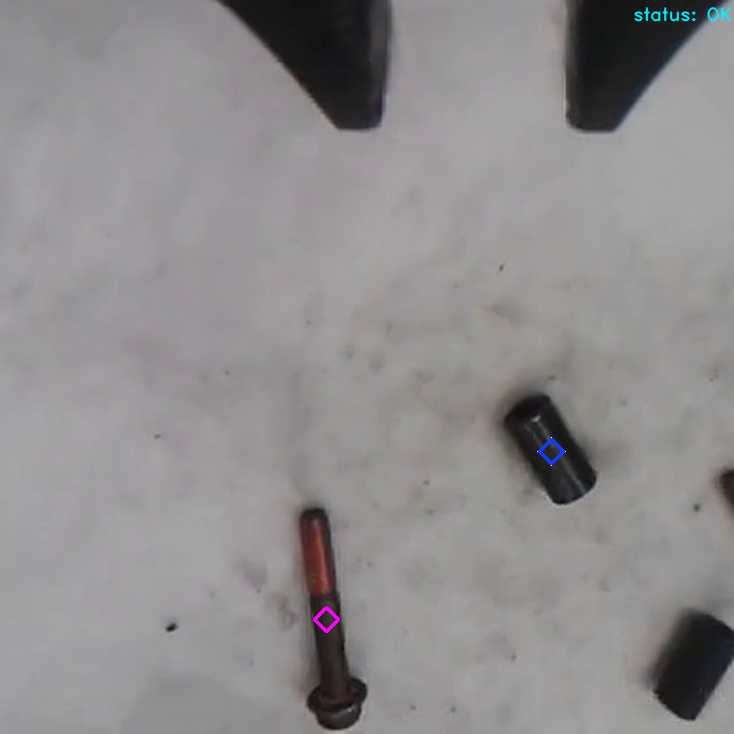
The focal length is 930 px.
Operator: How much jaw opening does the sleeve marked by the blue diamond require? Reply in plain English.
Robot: Looks like 1.7 centimetres.
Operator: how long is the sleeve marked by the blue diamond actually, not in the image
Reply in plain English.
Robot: 3.8 centimetres.
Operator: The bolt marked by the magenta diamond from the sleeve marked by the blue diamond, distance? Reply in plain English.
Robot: Best guess: 9.4 centimetres.
